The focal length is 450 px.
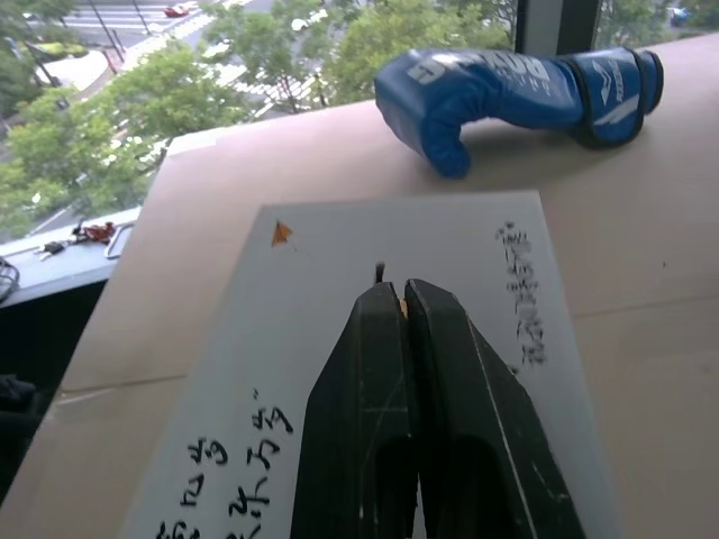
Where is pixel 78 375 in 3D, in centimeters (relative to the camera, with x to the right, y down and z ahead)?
(-20.6, 7.8, 32.3)

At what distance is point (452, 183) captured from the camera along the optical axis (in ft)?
1.313

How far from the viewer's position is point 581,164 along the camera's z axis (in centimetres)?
38.3

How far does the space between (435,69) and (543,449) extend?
36.5 centimetres

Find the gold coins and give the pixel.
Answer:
(403,307)

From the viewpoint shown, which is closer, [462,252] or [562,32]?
[462,252]

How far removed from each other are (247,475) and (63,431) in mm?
263

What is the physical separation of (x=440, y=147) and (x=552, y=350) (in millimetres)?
295

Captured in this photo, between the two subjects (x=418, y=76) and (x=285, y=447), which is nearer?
(x=285, y=447)

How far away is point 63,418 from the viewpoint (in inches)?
11.73

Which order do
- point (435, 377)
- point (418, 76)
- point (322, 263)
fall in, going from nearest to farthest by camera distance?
point (435, 377)
point (322, 263)
point (418, 76)

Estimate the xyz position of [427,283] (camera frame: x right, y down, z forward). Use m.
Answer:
(0.014, 0.003, 0.093)

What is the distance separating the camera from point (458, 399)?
61 mm

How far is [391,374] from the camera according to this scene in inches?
2.53

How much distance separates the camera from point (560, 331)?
0.377 ft

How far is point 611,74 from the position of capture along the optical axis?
38.0 centimetres

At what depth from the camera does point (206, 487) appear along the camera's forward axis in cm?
9.9

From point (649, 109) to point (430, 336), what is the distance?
43.3cm
